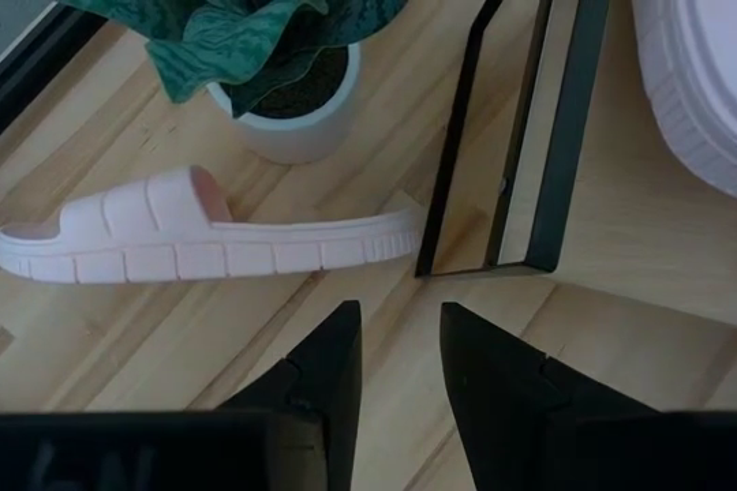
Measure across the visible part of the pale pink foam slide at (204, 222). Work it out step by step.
Physical span ~ 6.2 cm
Edges: (202, 169), (208, 278)
Apparent span = sqrt((208 - 202)**2 + (278 - 169)**2) = 109 px
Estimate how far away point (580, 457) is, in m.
0.050
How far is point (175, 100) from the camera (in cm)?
8.7
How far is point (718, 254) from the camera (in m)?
0.184
